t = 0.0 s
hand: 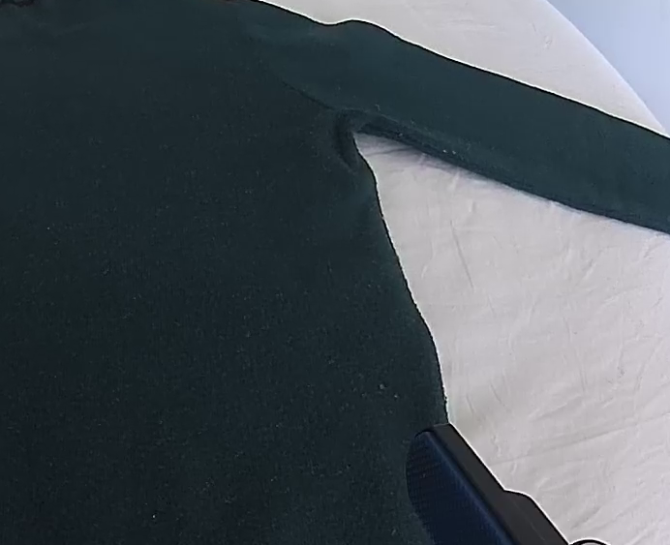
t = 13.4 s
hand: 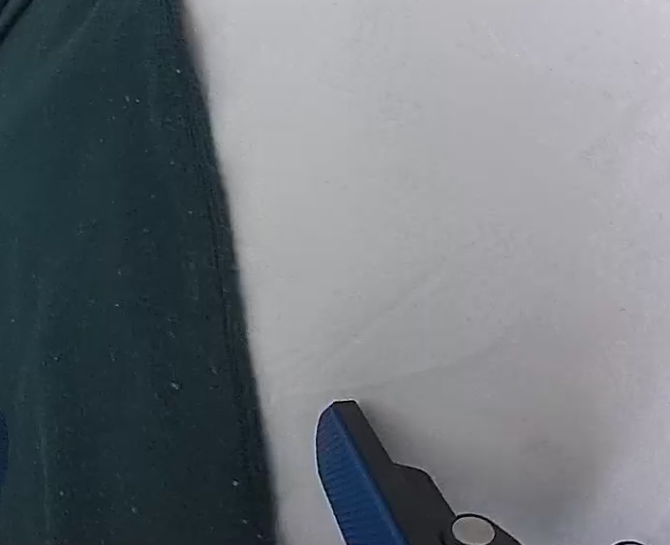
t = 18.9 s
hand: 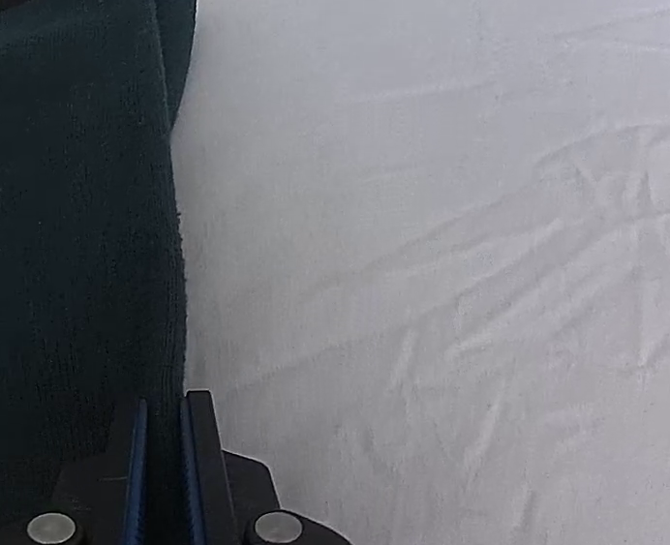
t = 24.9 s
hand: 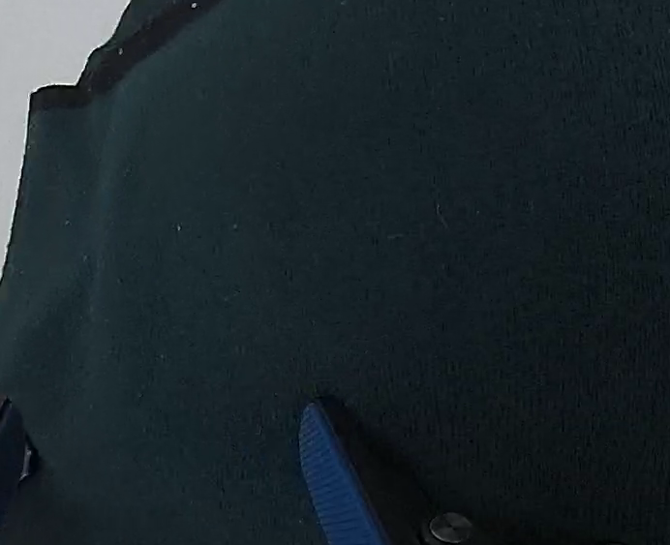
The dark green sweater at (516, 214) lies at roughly 0.103 metres from the camera.
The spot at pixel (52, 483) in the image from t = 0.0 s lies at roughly 0.233 metres from the camera.
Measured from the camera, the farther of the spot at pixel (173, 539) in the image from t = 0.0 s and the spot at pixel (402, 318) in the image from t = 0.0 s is the spot at pixel (402, 318) in the image from t = 0.0 s.
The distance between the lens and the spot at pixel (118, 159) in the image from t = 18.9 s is 0.152 metres.
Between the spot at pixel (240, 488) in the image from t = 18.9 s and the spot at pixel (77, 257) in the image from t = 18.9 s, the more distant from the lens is the spot at pixel (77, 257) in the image from t = 18.9 s.
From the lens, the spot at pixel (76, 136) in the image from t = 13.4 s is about 0.215 metres away.
